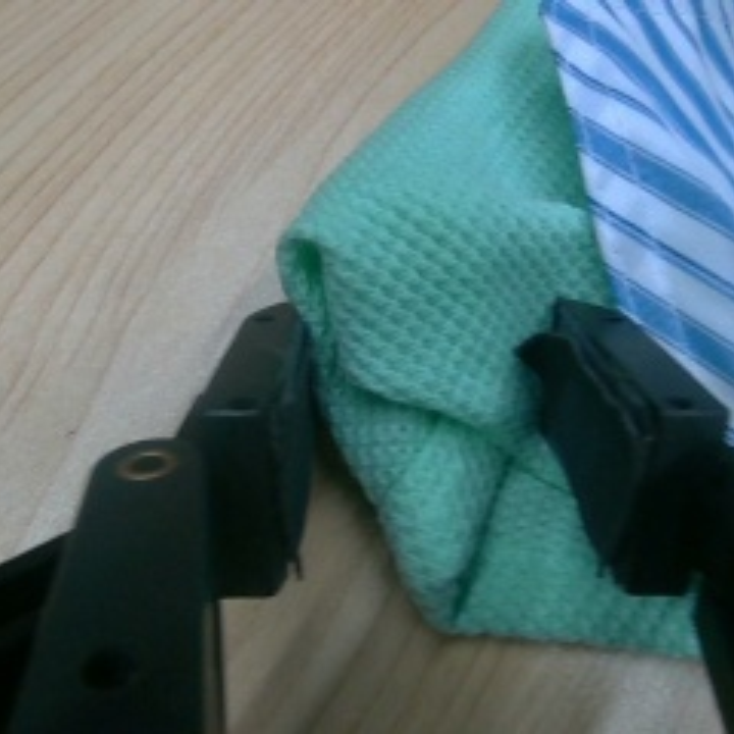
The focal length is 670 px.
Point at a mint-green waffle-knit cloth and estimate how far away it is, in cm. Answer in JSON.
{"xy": [435, 249], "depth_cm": 8.8}
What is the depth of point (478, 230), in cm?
8.9
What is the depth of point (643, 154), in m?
0.10
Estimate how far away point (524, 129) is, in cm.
10.1
